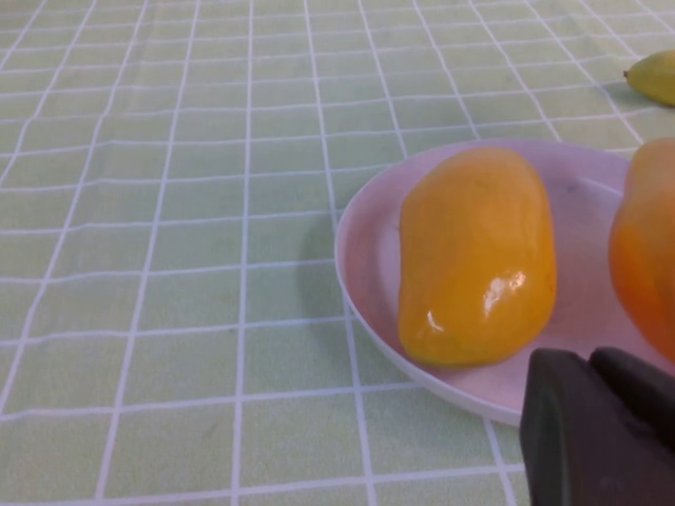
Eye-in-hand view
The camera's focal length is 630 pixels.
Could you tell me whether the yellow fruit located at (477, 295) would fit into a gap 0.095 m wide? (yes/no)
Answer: yes
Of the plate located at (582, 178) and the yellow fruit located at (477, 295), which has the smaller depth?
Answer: the yellow fruit
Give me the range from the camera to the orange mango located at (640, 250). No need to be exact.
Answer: 0.24 m
